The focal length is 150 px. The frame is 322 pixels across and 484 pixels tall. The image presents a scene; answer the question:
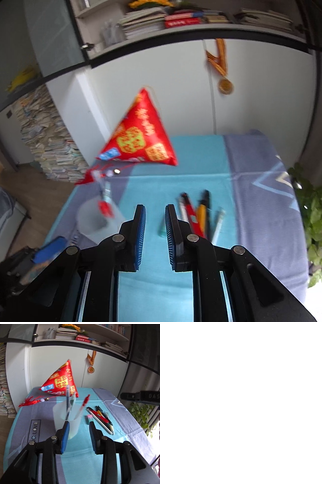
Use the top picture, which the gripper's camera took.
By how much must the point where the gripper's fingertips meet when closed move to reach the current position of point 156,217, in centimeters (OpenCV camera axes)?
(-0.4, 6.7, 16.0)

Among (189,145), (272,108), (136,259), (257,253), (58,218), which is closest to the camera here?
(136,259)

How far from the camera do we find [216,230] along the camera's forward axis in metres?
0.234

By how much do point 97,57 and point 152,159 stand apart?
0.564 meters

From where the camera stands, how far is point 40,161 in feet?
4.047

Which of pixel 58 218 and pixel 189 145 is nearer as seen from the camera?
pixel 58 218

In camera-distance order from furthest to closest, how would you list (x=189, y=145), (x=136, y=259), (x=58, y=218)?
(x=189, y=145) > (x=58, y=218) > (x=136, y=259)

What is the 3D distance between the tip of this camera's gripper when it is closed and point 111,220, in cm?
10.0

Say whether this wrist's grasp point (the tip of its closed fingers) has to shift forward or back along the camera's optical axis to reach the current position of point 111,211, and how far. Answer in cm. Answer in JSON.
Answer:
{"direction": "forward", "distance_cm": 6.6}

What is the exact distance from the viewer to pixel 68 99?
24.04 inches

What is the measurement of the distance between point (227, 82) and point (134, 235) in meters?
0.602

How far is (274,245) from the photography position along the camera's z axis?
17.9 centimetres

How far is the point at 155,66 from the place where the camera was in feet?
1.719

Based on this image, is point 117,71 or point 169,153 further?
point 117,71

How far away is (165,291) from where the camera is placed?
171mm

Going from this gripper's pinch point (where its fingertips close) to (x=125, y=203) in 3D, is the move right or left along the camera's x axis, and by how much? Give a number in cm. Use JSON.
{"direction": "left", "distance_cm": 7.7}

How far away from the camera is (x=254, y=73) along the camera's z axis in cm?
44.3

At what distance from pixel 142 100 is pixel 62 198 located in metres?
1.257

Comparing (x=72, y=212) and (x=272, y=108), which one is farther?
(x=272, y=108)

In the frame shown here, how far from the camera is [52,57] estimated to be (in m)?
0.454

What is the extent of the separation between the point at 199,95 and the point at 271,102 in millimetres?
323

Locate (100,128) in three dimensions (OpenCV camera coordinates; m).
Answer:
(-0.302, -0.168, 0.715)

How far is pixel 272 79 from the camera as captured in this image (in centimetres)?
42.9

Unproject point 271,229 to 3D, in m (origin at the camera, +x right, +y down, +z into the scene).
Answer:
(0.202, 0.120, 0.202)

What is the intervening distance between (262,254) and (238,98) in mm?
563

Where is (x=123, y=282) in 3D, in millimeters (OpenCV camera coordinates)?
(-61, 203, 191)

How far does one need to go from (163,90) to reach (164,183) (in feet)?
1.376
